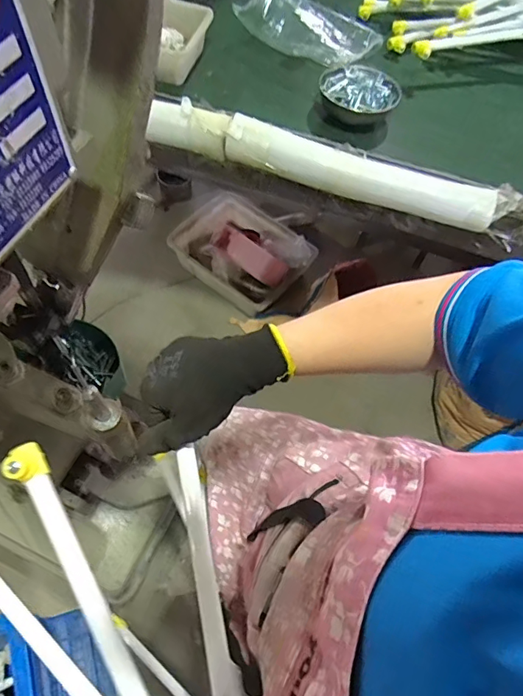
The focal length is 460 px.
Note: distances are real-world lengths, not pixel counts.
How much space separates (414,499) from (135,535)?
1165 millimetres

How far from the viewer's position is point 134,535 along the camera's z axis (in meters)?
1.207

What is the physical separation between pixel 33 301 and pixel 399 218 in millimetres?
760

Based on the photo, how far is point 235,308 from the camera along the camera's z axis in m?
1.782

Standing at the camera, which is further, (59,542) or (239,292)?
(239,292)

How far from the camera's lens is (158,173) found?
1878 millimetres

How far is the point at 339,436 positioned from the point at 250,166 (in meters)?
0.546

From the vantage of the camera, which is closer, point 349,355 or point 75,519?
point 349,355

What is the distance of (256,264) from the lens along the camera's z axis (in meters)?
1.635

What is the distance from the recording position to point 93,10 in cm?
23.3

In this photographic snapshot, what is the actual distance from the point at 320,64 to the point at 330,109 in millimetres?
140

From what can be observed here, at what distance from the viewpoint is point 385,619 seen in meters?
0.189

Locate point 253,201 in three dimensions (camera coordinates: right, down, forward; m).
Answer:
(-0.035, -0.578, 1.840)

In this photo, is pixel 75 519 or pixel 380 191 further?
pixel 75 519

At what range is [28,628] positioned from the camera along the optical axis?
40.1 centimetres

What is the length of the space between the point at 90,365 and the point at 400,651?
0.557 meters

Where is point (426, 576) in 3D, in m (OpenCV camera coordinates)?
(0.068, 0.095, 0.189)

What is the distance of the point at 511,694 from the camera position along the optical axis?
159 mm

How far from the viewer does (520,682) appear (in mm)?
158

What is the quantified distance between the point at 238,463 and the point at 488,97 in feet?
3.178

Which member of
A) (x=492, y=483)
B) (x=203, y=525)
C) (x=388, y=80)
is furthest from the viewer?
(x=388, y=80)

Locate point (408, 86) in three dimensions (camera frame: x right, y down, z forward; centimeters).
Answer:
(31.4, -56.1, 102.3)

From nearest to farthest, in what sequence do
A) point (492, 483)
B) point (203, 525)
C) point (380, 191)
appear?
point (492, 483), point (203, 525), point (380, 191)
